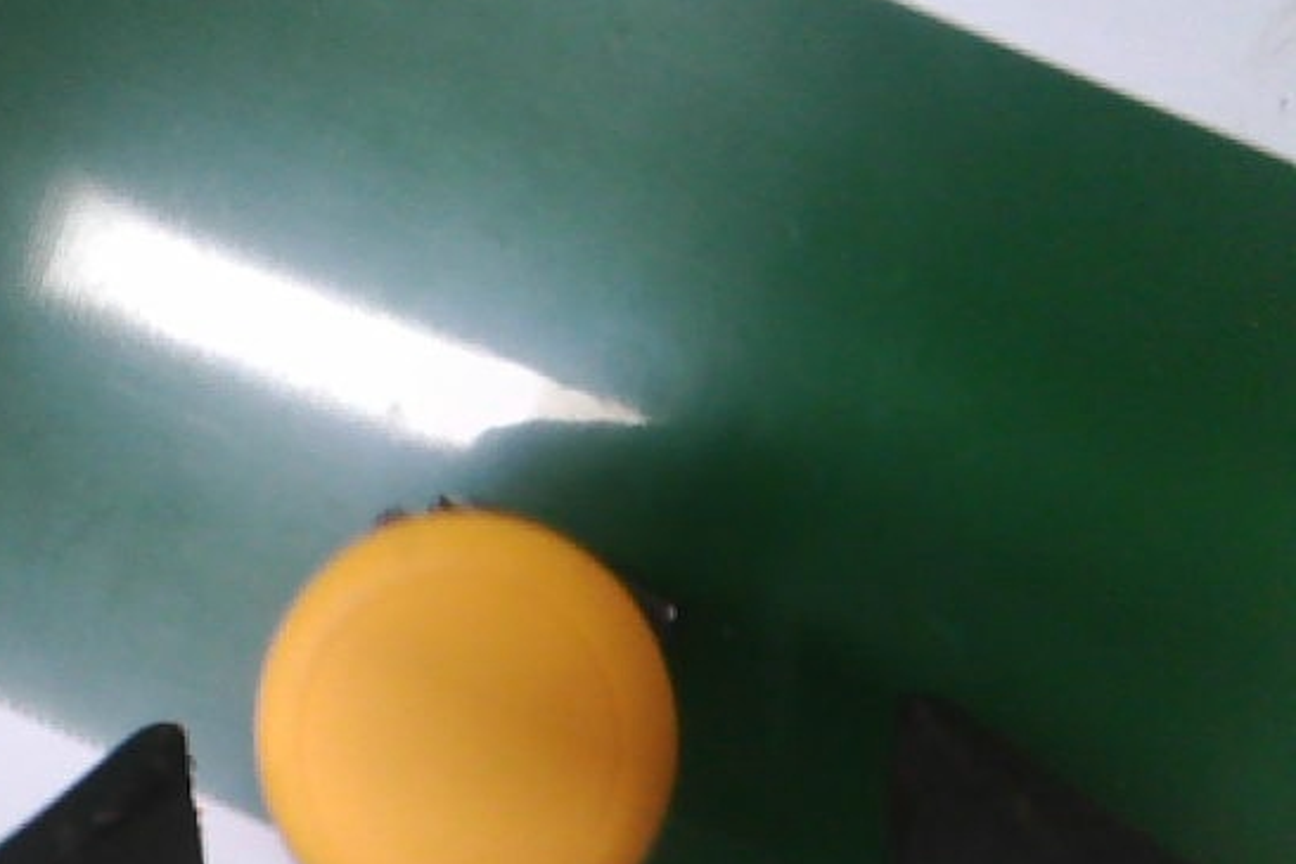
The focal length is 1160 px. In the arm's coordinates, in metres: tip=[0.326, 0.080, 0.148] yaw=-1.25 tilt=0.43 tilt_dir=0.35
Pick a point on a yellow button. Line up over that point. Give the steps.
Yellow button: pixel (470, 730)
Going straight down, the gripper lands at: (560, 801)
Offset right in the picture ~ -0.009 m
Offset up in the picture ~ 0.008 m
Picture right, in the arm's axes = (cos(yaw), sin(yaw)) = (cos(-1.25), sin(-1.25)) = (0.315, -0.949)
Picture up, in the arm's axes = (-sin(yaw), cos(yaw)) = (0.949, 0.315)
Move = offset right * picture right + offset up * picture up = -0.009 * (0.315, -0.949) + 0.008 * (0.949, 0.315) = (0.005, 0.011) m
Target = tip + move = (0.326, 0.080) + (0.005, 0.011) = (0.331, 0.091) m
Length of the move = sqrt(0.005**2 + 0.011**2) = 0.012 m
Lined up to begin with (within 0.02 m)? 0.012 < 0.02, so yes
